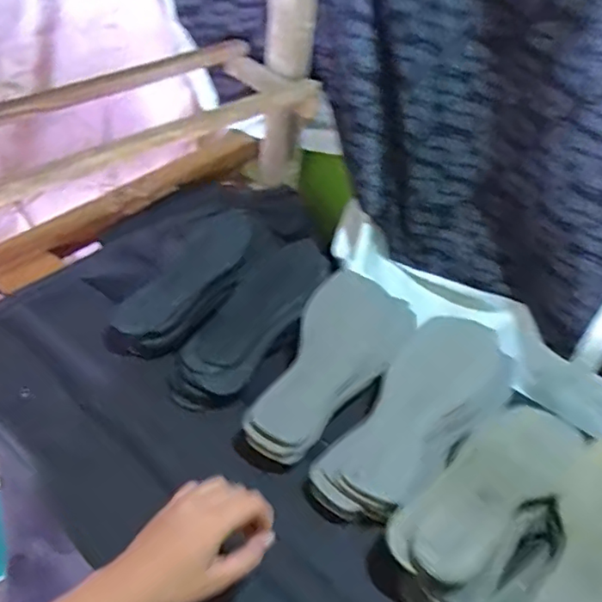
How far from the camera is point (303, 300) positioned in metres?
0.70

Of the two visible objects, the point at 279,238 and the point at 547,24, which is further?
the point at 279,238

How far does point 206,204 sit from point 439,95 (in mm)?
357

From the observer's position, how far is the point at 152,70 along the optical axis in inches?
33.93

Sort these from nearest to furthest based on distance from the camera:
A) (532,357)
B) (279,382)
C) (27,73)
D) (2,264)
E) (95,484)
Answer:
(279,382)
(95,484)
(2,264)
(532,357)
(27,73)

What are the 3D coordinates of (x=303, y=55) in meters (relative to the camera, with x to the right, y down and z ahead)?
(0.000, -0.380, 0.906)

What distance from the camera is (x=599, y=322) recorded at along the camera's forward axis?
74.4cm

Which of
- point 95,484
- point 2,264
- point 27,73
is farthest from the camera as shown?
point 27,73

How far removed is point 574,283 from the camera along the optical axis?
75.2 cm

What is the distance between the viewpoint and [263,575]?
0.56 metres

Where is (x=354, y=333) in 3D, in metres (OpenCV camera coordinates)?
(0.060, 0.038, 0.657)

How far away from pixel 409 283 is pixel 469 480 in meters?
0.44

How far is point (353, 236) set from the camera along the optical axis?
87.3cm

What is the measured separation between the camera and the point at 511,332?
2.942 ft

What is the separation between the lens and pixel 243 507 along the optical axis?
41.9cm

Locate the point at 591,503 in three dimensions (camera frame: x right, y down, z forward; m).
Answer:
(0.265, 0.188, 0.540)

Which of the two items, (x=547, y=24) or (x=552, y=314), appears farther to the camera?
(x=552, y=314)

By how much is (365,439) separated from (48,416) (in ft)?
1.19

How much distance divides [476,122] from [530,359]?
1.168 feet

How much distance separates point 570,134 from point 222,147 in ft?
1.82

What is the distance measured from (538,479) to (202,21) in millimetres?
895

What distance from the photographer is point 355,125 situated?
30.78 inches

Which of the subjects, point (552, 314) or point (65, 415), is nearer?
point (65, 415)
